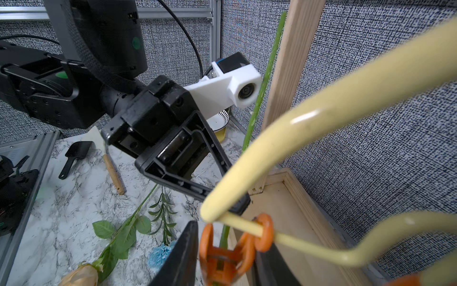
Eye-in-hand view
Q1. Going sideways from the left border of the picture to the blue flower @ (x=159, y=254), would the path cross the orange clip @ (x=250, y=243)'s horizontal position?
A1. no

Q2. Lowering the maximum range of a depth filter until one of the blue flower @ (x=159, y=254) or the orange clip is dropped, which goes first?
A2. the blue flower

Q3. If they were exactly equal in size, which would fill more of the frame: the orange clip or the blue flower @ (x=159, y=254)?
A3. the orange clip

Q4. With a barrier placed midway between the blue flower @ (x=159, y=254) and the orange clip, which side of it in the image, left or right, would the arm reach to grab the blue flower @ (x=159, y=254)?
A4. left

